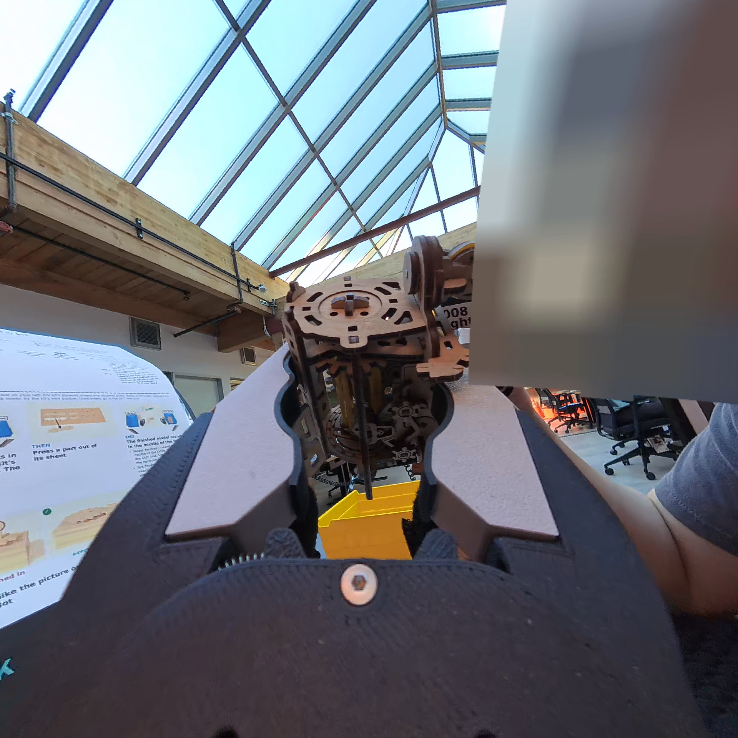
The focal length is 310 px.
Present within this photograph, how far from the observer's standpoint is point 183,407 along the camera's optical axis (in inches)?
19.95

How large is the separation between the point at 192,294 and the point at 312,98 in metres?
3.107

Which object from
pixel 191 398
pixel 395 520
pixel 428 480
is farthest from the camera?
pixel 191 398

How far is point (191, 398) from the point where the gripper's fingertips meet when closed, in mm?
5629

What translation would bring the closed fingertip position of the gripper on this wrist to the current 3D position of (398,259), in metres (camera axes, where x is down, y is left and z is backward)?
(-1.687, -0.458, -4.663)

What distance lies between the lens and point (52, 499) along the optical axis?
0.313 metres

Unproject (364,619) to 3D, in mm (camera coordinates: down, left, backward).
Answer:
(37, 1, -46)

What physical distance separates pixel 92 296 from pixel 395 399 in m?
5.172

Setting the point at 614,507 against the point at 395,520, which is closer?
the point at 614,507

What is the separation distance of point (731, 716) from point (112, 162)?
4.844m

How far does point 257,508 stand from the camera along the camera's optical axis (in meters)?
0.066

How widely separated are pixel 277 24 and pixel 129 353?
4578 mm

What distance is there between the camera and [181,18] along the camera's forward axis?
2.820 m

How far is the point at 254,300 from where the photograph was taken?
490.3 cm

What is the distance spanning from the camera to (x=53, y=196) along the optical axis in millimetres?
2557

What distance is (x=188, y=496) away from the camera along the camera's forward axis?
68 millimetres

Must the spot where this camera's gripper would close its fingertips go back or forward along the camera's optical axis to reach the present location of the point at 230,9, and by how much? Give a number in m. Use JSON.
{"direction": "forward", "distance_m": 2.860}

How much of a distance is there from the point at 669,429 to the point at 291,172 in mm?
5675

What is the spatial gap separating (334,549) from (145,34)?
438.8 centimetres

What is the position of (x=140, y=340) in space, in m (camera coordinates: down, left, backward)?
(-0.397, 3.214, -4.348)

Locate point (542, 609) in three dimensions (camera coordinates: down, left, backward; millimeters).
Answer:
(37, -26, -47)

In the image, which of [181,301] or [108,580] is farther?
[181,301]

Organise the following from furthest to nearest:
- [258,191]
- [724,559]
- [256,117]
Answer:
[258,191], [256,117], [724,559]

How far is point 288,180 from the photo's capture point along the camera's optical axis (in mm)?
4714

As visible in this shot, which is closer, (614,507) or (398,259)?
(614,507)

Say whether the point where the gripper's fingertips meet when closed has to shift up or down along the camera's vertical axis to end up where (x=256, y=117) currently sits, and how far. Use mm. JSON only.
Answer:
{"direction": "up", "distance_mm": 3116}

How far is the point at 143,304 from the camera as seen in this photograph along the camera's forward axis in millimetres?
4457
